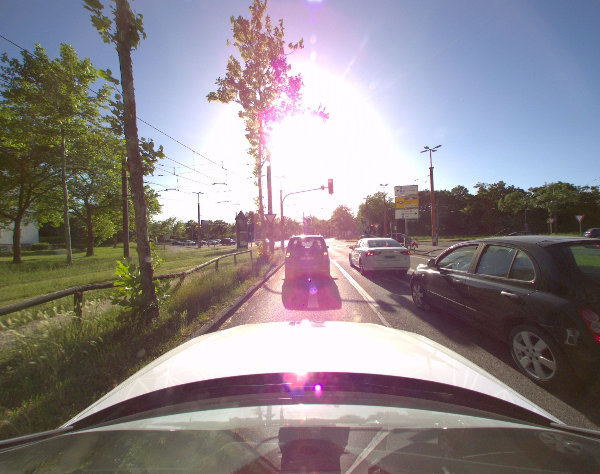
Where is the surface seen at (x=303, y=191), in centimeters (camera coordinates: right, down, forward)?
(-5, -346, 1775)

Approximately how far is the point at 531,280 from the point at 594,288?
42 centimetres

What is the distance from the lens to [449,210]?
59.4 m

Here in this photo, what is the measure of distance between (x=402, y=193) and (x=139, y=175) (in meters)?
22.5

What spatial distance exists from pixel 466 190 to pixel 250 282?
7641 cm

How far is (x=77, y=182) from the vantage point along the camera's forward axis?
1126 inches

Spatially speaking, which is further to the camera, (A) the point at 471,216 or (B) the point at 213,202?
(A) the point at 471,216

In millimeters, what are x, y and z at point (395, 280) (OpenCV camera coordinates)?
(3088, 1501, 7641)

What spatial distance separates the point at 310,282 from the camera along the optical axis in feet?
25.1

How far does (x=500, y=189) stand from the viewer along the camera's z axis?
62140mm

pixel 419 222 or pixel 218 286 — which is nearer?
pixel 218 286

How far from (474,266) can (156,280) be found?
5.01 m

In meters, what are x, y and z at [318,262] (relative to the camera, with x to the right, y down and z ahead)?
(0.52, 0.94, 8.09)

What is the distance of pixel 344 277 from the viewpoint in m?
8.39

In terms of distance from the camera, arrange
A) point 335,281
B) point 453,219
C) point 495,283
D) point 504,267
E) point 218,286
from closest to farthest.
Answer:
1. point 495,283
2. point 504,267
3. point 218,286
4. point 335,281
5. point 453,219

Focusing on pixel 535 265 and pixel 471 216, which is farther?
pixel 471 216

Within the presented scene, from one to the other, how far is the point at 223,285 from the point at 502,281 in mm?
5908

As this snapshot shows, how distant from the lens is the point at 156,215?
97.0ft

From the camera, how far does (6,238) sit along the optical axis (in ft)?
118

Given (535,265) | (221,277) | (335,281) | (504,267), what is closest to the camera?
(535,265)

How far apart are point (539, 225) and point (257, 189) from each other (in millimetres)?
72518

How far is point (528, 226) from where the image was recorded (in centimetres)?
5253

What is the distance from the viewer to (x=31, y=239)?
129ft
